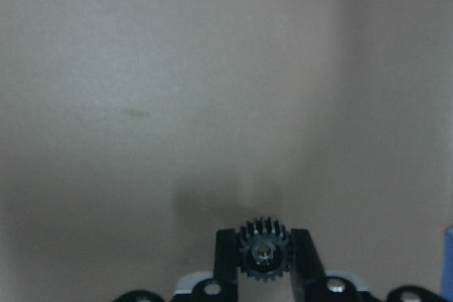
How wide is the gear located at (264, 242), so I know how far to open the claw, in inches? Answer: Something like 0.7 inches.
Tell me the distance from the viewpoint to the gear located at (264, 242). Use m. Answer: Roughly 0.141 metres from the viewpoint.
